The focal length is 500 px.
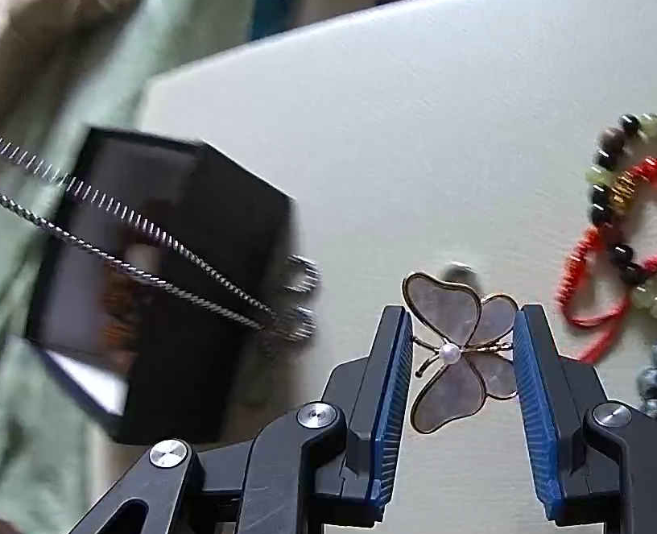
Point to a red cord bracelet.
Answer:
[576,274]

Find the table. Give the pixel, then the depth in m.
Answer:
(452, 94), 0.188 m

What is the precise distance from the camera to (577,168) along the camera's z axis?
6.10 inches

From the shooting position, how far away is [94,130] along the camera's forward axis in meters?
0.23

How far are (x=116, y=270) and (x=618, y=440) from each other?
23.1 centimetres

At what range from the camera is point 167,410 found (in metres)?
0.18

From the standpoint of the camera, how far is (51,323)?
23.4 cm

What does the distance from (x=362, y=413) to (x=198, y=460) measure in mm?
31

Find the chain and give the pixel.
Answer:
(43, 222)

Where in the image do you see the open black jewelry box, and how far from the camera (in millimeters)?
[197, 213], 177 millimeters

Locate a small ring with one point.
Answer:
[456,271]

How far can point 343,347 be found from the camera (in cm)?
19.1

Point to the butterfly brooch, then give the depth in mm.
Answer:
(456, 356), 124 mm

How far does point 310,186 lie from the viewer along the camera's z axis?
21.7 cm

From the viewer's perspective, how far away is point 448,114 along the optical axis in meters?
0.19

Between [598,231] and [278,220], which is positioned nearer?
[598,231]

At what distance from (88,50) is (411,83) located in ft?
1.16

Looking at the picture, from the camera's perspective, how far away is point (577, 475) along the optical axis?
0.07 m

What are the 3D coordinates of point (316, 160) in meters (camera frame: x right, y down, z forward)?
(-0.006, -0.047, 0.218)

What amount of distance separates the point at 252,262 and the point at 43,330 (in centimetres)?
12.9

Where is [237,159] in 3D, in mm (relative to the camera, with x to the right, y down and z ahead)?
(-47, -52, 246)

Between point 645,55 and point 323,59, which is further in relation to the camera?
point 323,59
